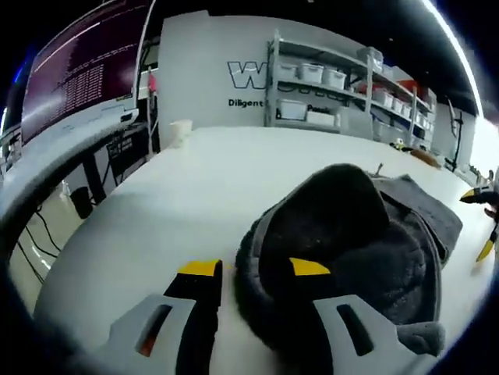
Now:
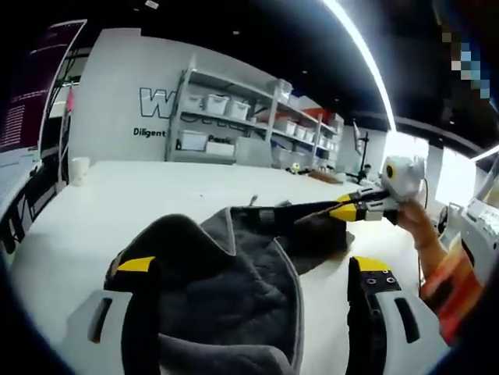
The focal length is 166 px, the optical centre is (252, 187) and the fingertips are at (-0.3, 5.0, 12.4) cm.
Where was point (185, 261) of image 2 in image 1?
[346, 224]
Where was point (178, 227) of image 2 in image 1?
[350, 178]
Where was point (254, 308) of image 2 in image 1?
[410, 282]
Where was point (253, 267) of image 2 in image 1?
[411, 236]
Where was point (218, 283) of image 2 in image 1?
[378, 252]
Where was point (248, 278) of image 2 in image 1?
[409, 247]
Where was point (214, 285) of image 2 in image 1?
[373, 255]
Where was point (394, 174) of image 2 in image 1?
out of view
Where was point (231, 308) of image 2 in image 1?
[391, 283]
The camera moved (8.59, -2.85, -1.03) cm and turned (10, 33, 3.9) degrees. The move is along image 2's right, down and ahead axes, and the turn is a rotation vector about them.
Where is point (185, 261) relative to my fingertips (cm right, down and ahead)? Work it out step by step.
Same point in image 1: (346, 224)
Lens distortion: too large to triangulate
Depth by eye ≈ 17.0 cm
Right of the camera ≈ -7.9 cm
Down from the camera ≈ 8.7 cm
From the fingertips = (right, down, depth) - fingertips = (-7.9, 8.7, 17.0) - (-0.3, 5.0, 12.4) = (-7.6, 3.7, 4.6) cm
Would the fingertips close on that exact spot? no
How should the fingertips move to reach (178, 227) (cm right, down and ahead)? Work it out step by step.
Same point in image 1: (350, 178)
Lens distortion: too large to triangulate
Depth by eye ≈ 17.0 cm
Right of the camera ≈ -8.4 cm
Down from the camera ≈ 4.5 cm
From the fingertips = (right, down, depth) - fingertips = (-8.4, 4.5, 17.0) - (-0.3, 5.0, 12.4) = (-8.1, -0.5, 4.6) cm
Would the fingertips close on that exact spot? no
